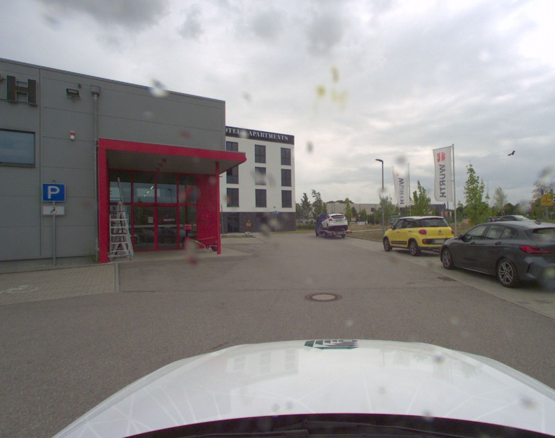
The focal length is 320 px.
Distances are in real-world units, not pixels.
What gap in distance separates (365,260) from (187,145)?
8685mm

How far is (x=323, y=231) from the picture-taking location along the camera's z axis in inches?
1218

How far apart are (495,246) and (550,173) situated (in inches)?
2018

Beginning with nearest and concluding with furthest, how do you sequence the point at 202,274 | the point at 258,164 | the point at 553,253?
the point at 553,253 < the point at 202,274 < the point at 258,164

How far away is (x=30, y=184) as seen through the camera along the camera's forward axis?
12205 mm

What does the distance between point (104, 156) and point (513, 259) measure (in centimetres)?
1296

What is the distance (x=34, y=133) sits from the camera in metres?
12.3

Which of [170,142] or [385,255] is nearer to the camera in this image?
[385,255]

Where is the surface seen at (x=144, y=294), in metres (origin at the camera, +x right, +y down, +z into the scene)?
(-2.67, 1.54, 7.23)

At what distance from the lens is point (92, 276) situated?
9855 millimetres

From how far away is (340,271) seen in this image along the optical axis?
9118 millimetres

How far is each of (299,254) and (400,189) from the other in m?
18.9

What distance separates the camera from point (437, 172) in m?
22.2

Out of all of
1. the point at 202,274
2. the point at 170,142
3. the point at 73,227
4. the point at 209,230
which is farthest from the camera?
the point at 209,230

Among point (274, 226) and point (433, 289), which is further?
point (274, 226)

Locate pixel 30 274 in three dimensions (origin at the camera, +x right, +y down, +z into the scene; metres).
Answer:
(-7.00, 1.60, 10.65)

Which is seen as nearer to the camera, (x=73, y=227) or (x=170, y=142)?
(x=73, y=227)

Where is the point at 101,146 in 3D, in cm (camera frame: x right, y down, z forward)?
(-600, -249, 1241)

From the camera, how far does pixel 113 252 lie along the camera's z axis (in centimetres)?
1365

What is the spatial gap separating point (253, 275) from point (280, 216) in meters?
39.8

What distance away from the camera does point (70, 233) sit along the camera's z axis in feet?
41.3

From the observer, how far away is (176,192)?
1765 cm

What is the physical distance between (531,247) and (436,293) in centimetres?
220
